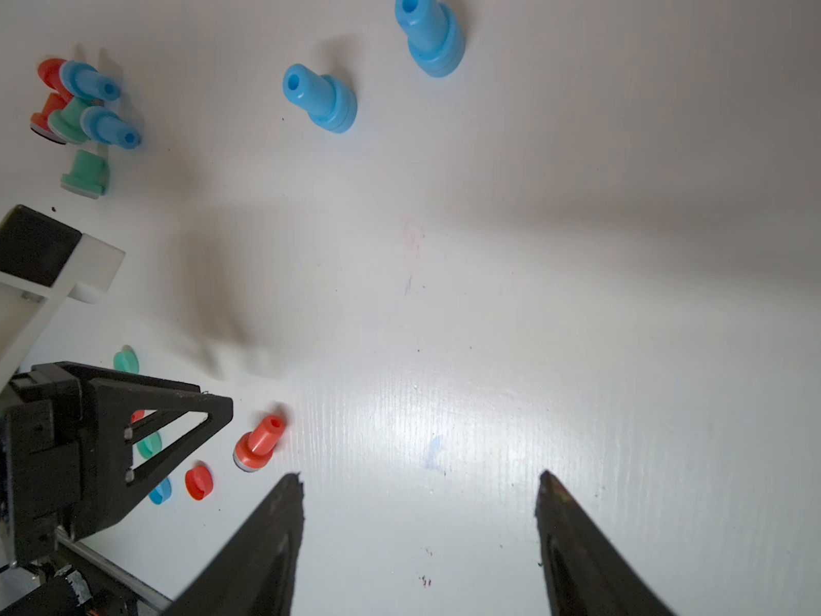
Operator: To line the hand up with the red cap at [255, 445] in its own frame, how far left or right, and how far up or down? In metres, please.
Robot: Left: 0.120 m, down: 0.109 m.
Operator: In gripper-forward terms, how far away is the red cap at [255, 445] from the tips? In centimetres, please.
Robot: Around 11.5 cm.
